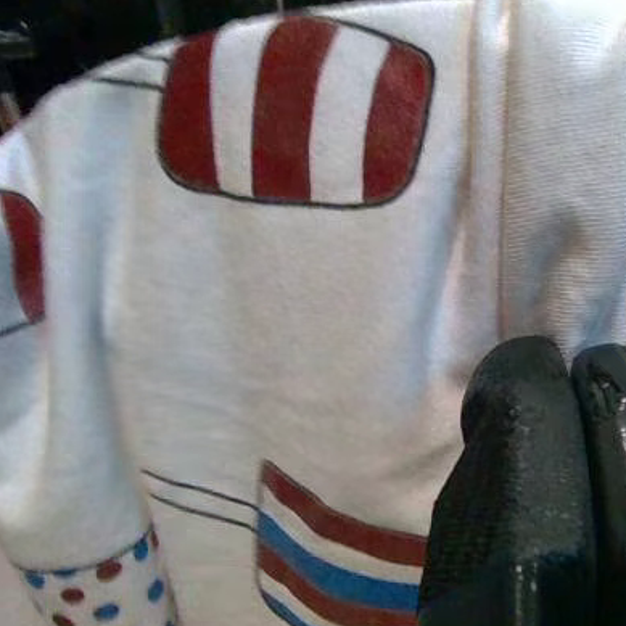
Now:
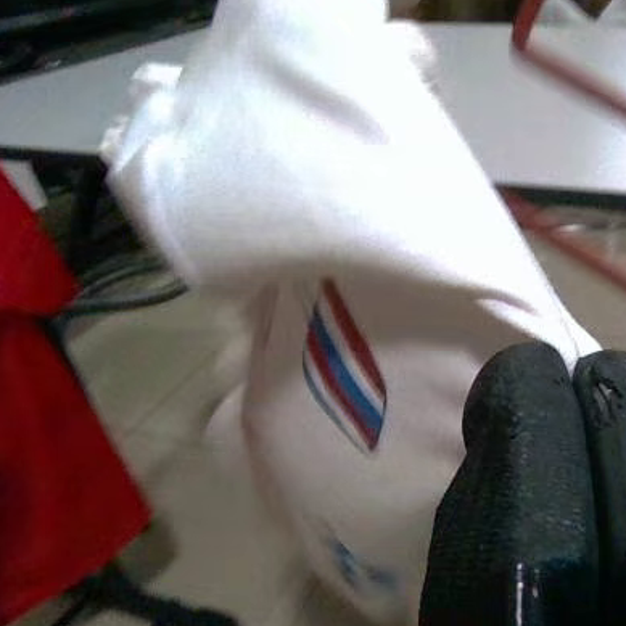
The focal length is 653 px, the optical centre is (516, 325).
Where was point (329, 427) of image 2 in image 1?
hidden
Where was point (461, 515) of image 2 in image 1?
on the gripper
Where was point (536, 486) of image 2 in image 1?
on the gripper
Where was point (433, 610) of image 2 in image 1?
on the gripper
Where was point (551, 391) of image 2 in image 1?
on the gripper
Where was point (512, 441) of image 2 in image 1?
on the gripper
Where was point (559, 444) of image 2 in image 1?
on the gripper
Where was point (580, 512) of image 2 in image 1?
on the gripper
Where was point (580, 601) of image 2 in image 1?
on the gripper
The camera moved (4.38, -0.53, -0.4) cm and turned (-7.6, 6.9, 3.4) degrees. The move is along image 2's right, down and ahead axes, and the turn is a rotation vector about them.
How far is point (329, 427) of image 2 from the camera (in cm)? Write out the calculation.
Match in image 1: hidden, so can't triangulate
Depth: about 18.3 cm
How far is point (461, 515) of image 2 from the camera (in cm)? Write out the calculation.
Match in image 1: it moves with the camera, so can't triangulate
Depth: about 6.3 cm
